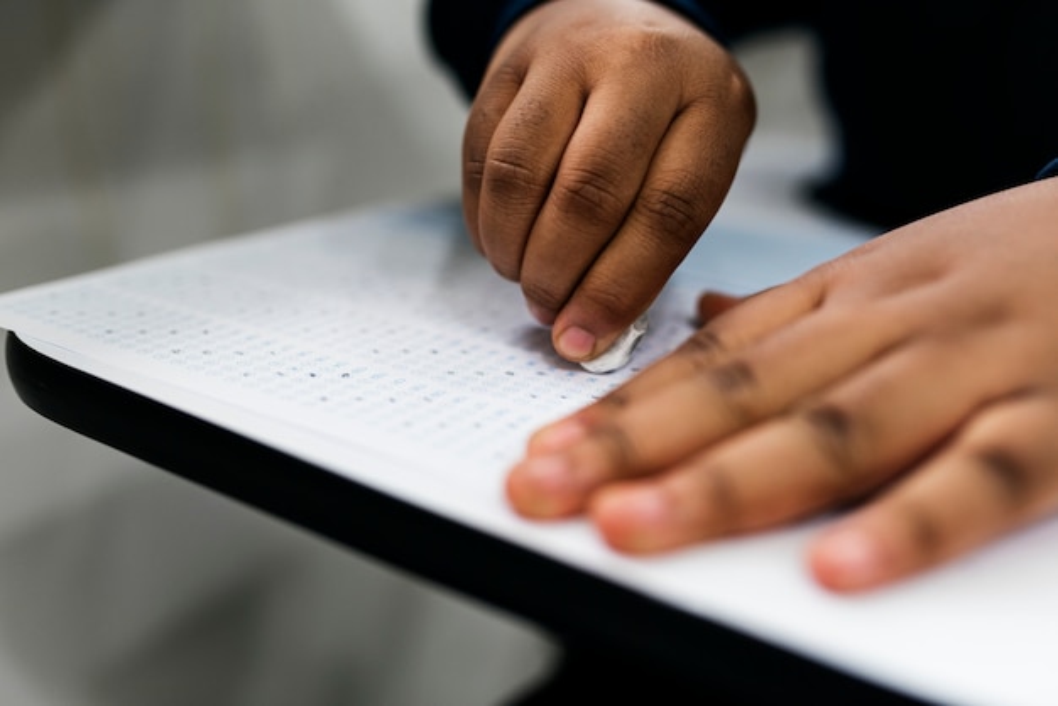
How far back from the lens is the small white object in hand, in cm?
=> 28.1 centimetres
